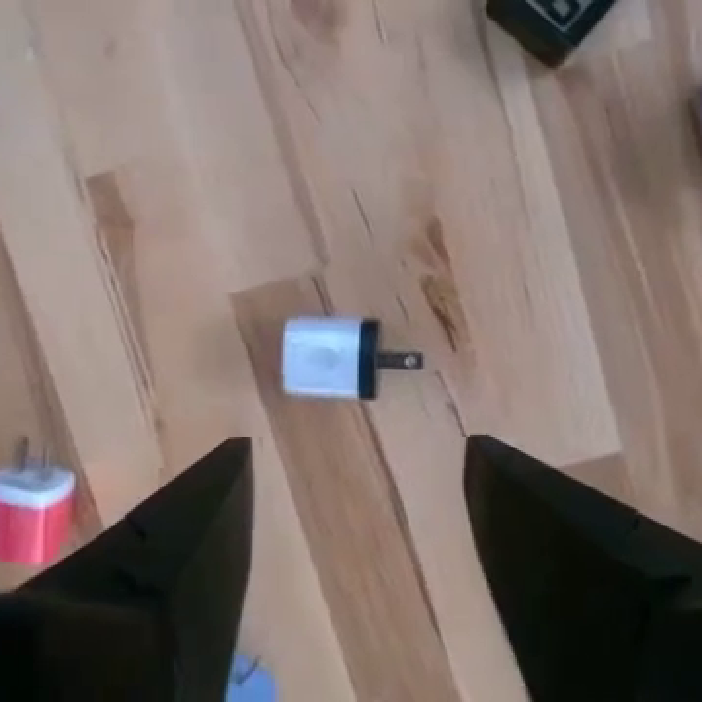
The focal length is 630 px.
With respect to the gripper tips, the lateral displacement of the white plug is 0.3 centimetres left.
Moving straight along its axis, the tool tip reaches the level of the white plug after 11.4 centimetres.
